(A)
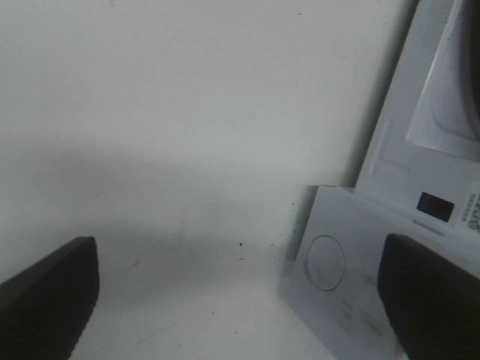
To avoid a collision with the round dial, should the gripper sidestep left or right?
Left
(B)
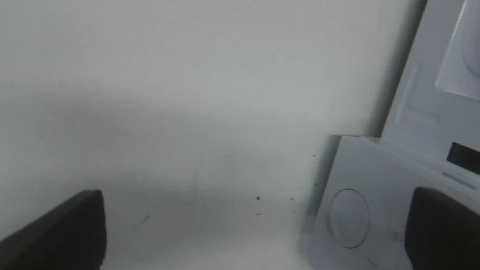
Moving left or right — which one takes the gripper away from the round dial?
Left
